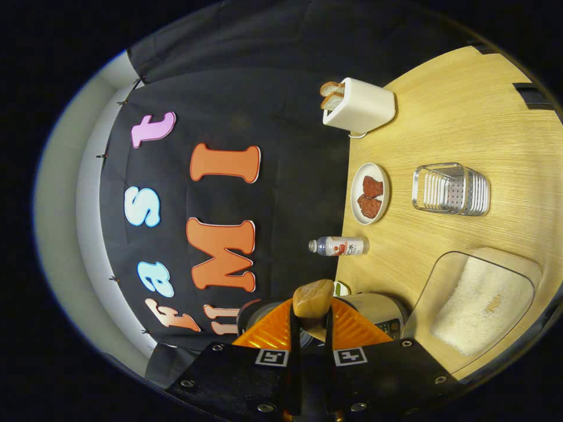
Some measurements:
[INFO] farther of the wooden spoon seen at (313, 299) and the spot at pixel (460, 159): the spot at pixel (460, 159)
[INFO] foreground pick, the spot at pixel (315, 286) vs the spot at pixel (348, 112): the spot at pixel (315, 286)
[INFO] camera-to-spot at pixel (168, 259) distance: 73.4 cm
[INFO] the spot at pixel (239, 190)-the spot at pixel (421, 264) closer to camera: the spot at pixel (421, 264)
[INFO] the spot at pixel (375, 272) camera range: 48.8 cm
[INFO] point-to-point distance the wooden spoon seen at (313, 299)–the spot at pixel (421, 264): 34.3 cm
